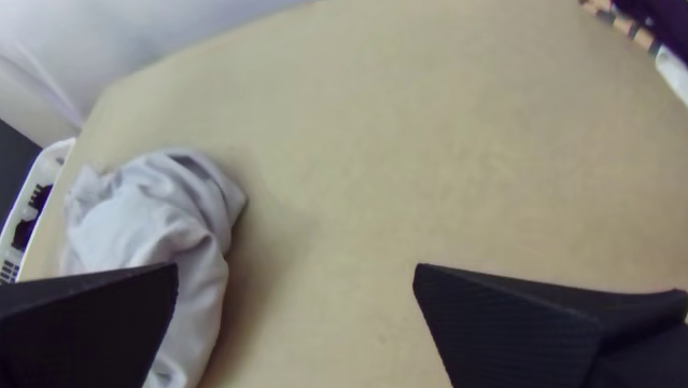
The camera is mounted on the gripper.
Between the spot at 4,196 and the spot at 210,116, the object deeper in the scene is the spot at 4,196.
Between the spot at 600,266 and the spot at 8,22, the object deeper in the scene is the spot at 8,22.
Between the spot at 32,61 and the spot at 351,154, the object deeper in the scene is the spot at 32,61.
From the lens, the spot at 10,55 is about 70.1 centimetres away.
